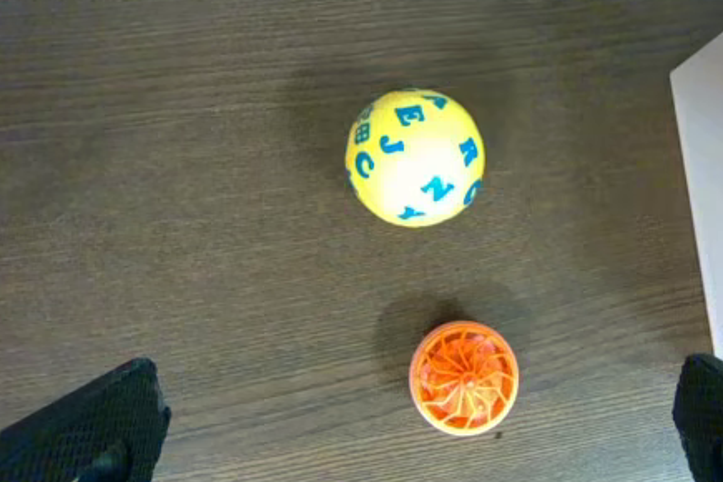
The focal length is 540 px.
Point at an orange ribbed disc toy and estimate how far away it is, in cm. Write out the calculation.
Location: (462, 369)
Endpoints: (463, 321), (463, 434)
Apparent span = 434 - 321 = 113 px
Real span ≈ 5.1 cm
Depth = focal length * real span / apparent span = 540 * 5.1 / 113 = 24.4 cm
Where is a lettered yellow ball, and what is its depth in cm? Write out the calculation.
Location: (414, 145)
Endpoints: (346, 158), (484, 158)
Apparent span = 484 - 346 = 138 px
Real span ≈ 6.3 cm
Depth = focal length * real span / apparent span = 540 * 6.3 / 138 = 24.7 cm
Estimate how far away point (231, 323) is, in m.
0.27
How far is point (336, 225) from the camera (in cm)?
28.6
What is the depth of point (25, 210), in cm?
27.4
